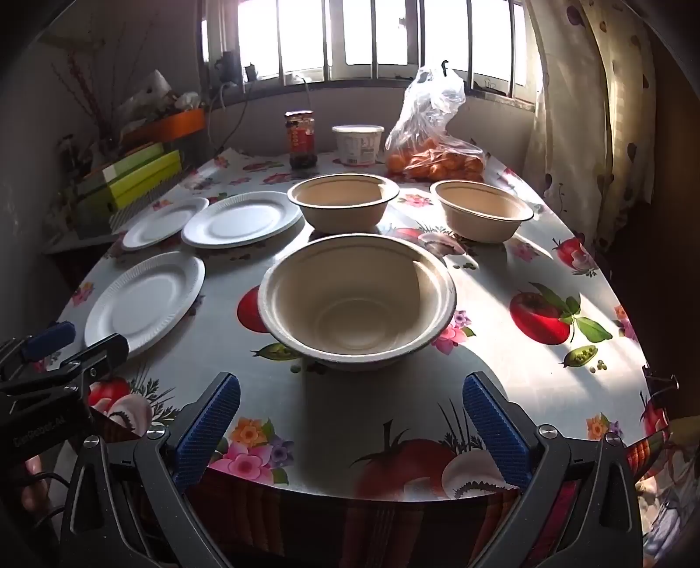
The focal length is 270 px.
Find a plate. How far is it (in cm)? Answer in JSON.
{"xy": [149, 298], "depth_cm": 24.6}
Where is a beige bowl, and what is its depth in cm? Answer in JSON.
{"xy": [339, 213], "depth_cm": 26.2}
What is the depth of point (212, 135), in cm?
70.4
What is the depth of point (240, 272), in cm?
27.2
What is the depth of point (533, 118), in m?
0.513
